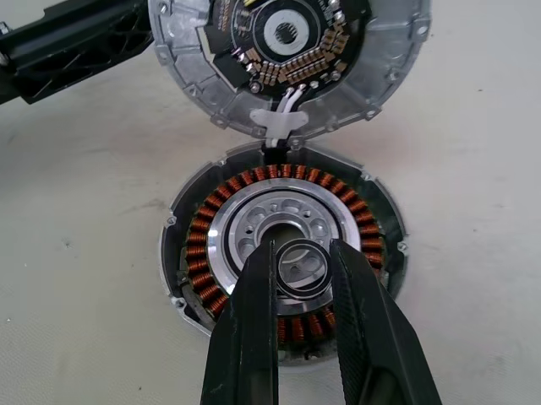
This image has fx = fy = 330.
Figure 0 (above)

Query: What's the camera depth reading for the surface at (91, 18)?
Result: 125 millimetres.
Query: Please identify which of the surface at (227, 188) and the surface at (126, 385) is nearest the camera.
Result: The surface at (126, 385).
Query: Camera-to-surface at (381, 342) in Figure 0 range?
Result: 62 millimetres.
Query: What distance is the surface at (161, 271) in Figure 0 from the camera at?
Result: 118 millimetres.
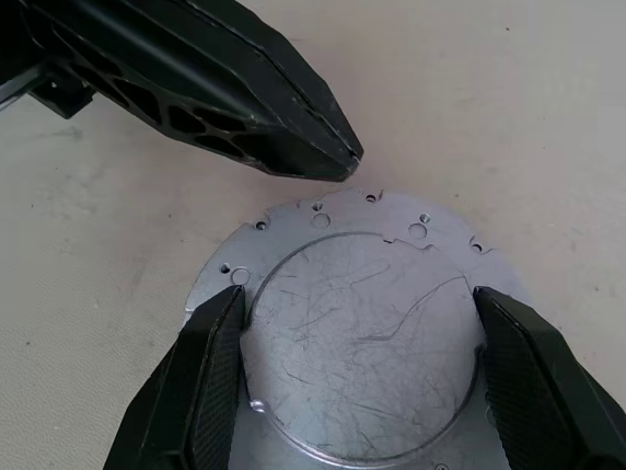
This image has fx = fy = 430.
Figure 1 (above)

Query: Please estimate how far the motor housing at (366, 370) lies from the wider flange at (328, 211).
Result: 42 millimetres.
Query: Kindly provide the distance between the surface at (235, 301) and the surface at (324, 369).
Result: 24 millimetres.
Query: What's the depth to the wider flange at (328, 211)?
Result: 113 millimetres.
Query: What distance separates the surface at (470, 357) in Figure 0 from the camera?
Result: 121 millimetres.
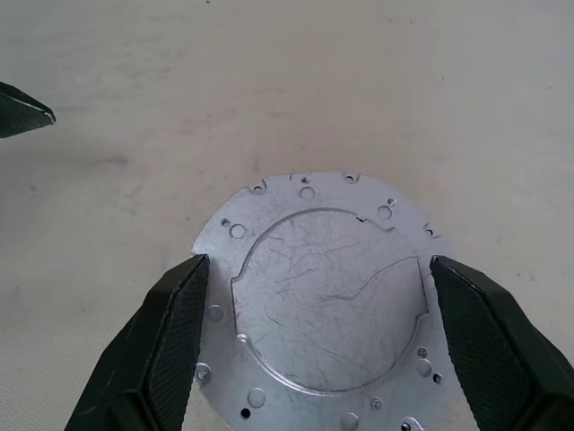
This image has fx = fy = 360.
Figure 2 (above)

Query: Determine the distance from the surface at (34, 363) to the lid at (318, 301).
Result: 113 millimetres.
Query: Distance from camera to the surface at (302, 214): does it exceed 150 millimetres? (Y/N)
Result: N.
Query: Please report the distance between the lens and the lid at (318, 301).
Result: 99 millimetres.
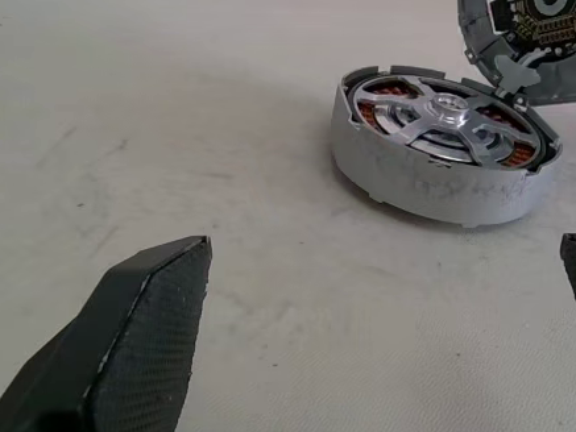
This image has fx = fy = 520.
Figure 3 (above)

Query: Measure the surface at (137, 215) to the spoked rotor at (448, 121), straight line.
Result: 125 millimetres.
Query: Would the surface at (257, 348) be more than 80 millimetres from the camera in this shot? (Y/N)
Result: Y.
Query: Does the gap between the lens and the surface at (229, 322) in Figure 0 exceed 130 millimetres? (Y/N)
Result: N.
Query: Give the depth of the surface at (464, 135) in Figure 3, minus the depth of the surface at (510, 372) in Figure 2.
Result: 134 millimetres.
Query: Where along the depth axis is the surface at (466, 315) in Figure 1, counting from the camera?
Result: 98 millimetres.
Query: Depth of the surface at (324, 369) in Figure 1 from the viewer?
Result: 92 millimetres.
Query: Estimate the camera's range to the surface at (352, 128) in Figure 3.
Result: 199 millimetres.
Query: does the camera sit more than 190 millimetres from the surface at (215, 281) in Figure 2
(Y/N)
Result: N.
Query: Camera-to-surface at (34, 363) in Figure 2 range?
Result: 131 millimetres.
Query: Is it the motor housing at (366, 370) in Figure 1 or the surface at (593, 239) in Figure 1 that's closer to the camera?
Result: The motor housing at (366, 370) in Figure 1.
